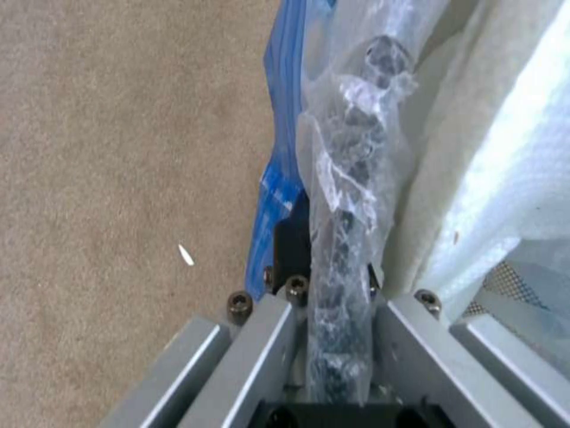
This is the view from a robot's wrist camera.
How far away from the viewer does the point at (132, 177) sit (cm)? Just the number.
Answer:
42.0
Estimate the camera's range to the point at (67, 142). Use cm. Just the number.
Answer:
40.8
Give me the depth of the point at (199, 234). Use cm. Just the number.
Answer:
43.2
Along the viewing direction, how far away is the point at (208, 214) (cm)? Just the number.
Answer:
43.5
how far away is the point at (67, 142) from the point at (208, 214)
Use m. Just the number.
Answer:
0.211
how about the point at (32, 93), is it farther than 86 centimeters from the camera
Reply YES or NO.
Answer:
NO
